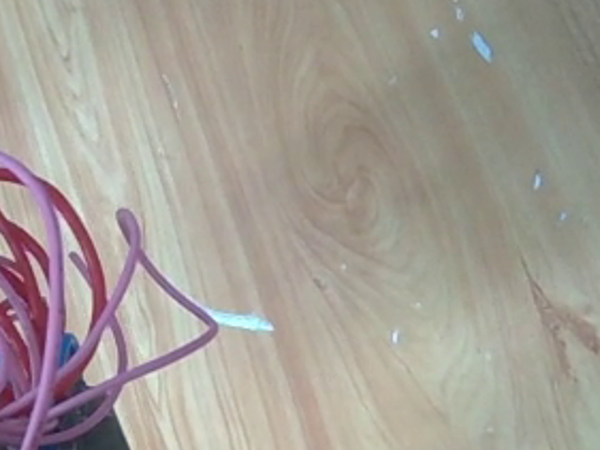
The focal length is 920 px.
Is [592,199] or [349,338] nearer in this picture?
[592,199]

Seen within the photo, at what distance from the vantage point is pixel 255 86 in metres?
0.293

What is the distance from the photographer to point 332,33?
0.917ft

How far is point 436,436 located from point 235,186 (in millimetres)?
96

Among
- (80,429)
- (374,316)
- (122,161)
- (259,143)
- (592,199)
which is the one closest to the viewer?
(80,429)

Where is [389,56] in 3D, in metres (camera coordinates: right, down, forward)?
(0.023, -0.046, 0.270)

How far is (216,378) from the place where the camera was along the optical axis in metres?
0.295

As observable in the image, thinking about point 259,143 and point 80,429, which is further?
point 259,143

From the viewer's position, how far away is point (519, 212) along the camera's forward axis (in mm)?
250

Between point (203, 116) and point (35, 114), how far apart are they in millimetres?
82

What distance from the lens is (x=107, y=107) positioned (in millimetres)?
325

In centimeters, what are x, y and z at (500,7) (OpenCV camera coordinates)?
(4.8, -5.4, 25.5)

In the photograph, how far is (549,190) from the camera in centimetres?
24.7

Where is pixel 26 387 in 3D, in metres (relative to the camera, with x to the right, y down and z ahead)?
(-0.037, 0.022, 0.120)

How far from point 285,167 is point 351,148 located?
0.072 ft

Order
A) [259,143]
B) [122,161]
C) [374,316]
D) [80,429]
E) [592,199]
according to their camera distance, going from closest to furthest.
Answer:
1. [80,429]
2. [592,199]
3. [374,316]
4. [259,143]
5. [122,161]

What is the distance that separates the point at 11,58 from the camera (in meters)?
0.352

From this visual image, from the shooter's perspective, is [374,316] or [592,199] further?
[374,316]

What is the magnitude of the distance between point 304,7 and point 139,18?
65mm

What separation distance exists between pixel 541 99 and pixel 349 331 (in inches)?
3.09

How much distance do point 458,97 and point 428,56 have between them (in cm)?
1.4

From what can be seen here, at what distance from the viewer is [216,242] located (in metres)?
0.298

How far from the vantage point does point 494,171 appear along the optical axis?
9.99 inches
